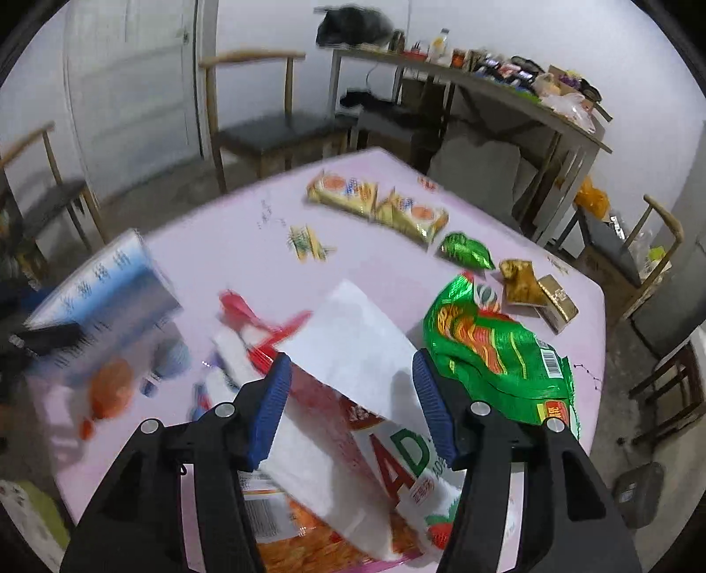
Checking the spot at (x=260, y=279) against the spot at (x=531, y=190), the farther from the camera turns out to be the spot at (x=531, y=190).
Checking the spot at (x=201, y=214) against the spot at (x=171, y=325), the farther from the camera turns out to be the spot at (x=201, y=214).
Checking the spot at (x=292, y=391) against the spot at (x=560, y=225), the farther from the camera turns out to be the spot at (x=560, y=225).
The range from the camera to the spot at (x=185, y=341) is 217 mm.
Straight-line distance, the spot at (x=201, y=214) to the spot at (x=531, y=190): 1581 mm.
The spot at (x=560, y=225) and the spot at (x=260, y=279) are 1761 mm apart.
